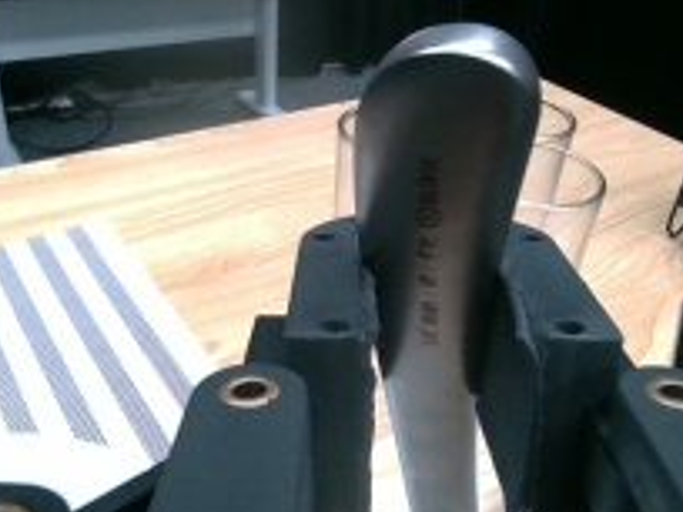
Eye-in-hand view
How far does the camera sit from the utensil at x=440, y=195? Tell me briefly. About 83 millimeters.
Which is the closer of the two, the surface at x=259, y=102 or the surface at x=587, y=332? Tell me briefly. The surface at x=587, y=332 is closer.
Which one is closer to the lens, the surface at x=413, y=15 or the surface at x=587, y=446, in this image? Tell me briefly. I'd say the surface at x=587, y=446.
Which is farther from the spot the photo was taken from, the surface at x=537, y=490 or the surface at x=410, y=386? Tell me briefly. The surface at x=410, y=386 is farther.
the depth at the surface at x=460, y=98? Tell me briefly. 76 millimeters or so.
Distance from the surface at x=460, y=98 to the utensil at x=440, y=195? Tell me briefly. Approximately 12 millimeters.
